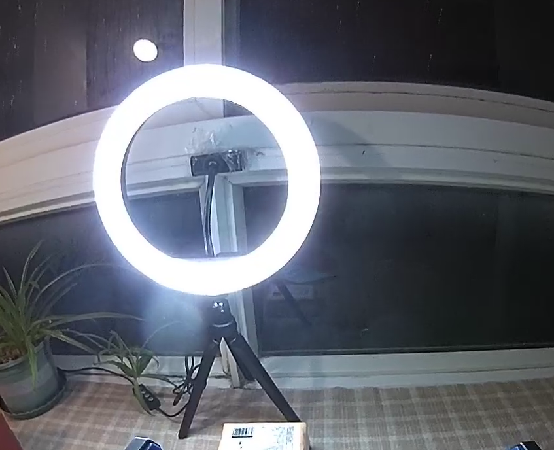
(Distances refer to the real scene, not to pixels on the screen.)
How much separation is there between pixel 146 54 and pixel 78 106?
0.136 metres

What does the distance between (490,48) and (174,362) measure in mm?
734

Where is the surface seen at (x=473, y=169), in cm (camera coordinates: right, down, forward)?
(26.3, -8.7, 50.5)

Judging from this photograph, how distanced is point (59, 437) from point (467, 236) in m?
0.720

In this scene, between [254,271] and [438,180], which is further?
[438,180]

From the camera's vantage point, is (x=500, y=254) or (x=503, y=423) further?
(x=500, y=254)

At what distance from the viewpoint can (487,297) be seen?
58.8 cm

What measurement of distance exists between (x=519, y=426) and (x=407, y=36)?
57.7 centimetres

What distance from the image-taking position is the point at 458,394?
0.515 m

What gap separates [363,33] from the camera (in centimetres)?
53.5

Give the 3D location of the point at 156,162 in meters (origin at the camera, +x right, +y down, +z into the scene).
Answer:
(-0.170, -0.094, 0.552)

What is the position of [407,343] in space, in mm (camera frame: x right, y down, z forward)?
(217, 192, 623)

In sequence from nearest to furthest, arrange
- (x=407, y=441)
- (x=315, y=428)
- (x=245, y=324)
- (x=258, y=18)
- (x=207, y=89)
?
(x=207, y=89)
(x=407, y=441)
(x=315, y=428)
(x=258, y=18)
(x=245, y=324)

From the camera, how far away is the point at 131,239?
461mm

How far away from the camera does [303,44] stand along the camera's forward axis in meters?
0.552

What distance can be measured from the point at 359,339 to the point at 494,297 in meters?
0.239

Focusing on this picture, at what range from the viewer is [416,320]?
613 mm

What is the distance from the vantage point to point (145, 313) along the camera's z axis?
0.638m

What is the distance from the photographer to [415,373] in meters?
0.587

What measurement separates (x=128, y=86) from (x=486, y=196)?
567 millimetres

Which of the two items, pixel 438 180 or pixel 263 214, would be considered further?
pixel 263 214

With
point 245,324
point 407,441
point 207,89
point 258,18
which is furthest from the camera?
point 245,324

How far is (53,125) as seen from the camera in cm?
56.6
